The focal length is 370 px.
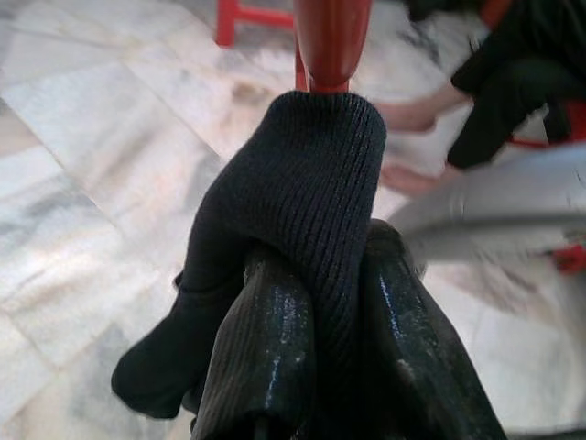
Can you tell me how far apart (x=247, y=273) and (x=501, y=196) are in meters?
0.34

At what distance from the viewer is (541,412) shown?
94.0 centimetres

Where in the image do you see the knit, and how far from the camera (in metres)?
(311, 182), 0.075 metres

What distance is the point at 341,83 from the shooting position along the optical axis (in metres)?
0.09

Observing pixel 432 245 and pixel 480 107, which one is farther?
pixel 480 107

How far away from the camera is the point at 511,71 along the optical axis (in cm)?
83.7

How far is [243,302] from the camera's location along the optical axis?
0.213ft

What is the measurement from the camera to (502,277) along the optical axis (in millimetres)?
1098

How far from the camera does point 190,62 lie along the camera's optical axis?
1.13 m

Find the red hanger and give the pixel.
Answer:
(330, 38)

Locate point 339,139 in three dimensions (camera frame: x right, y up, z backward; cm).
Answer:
(0.9, 1.7, -7.9)

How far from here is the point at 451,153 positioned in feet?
3.10

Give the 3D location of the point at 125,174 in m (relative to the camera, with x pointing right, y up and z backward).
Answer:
(-0.436, 0.116, -0.944)

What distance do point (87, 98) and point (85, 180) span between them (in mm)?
264

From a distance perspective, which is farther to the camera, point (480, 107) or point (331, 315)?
point (480, 107)

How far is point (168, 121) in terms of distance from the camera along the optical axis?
1028 millimetres

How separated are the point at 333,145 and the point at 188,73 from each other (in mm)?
1165

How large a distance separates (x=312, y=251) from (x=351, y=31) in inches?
1.76

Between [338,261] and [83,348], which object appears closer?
[338,261]
